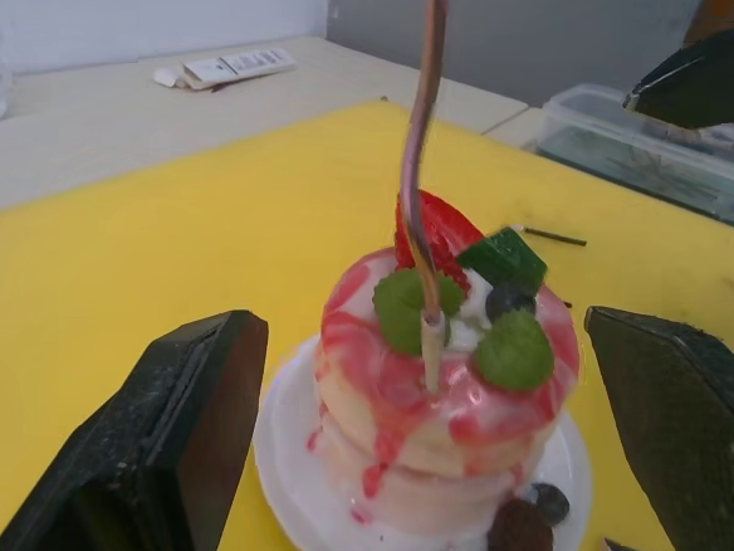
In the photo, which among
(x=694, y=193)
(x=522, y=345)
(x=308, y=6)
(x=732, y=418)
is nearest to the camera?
(x=732, y=418)

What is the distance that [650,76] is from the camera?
0.145 m

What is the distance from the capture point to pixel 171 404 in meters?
0.062

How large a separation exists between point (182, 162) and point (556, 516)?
31.9 cm

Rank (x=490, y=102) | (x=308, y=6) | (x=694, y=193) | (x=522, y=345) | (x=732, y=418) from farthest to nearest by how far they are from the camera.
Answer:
1. (x=308, y=6)
2. (x=490, y=102)
3. (x=694, y=193)
4. (x=522, y=345)
5. (x=732, y=418)

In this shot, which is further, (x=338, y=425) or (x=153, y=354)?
(x=338, y=425)

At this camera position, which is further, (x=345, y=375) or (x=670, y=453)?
(x=345, y=375)

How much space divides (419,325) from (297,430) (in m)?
0.072

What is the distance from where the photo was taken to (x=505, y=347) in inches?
4.96

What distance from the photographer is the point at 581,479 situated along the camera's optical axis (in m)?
0.172

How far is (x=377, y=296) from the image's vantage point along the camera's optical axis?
0.132 metres

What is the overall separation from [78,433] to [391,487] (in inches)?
3.99

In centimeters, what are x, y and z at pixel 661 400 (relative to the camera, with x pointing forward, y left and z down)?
(7.3, -4.4, 1.9)

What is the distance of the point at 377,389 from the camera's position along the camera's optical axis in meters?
0.129

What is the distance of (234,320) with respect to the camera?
8.4cm

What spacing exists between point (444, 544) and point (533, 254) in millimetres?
89

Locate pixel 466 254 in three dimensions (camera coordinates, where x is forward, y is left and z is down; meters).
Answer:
(0.143, -0.029, -0.006)

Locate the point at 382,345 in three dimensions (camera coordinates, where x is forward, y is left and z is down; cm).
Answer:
(13.4, -0.4, 1.9)

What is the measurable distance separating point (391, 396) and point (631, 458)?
5.9 centimetres

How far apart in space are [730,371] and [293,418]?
0.457 feet

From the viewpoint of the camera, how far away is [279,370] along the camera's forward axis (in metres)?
0.195

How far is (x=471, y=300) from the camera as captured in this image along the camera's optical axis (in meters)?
0.134
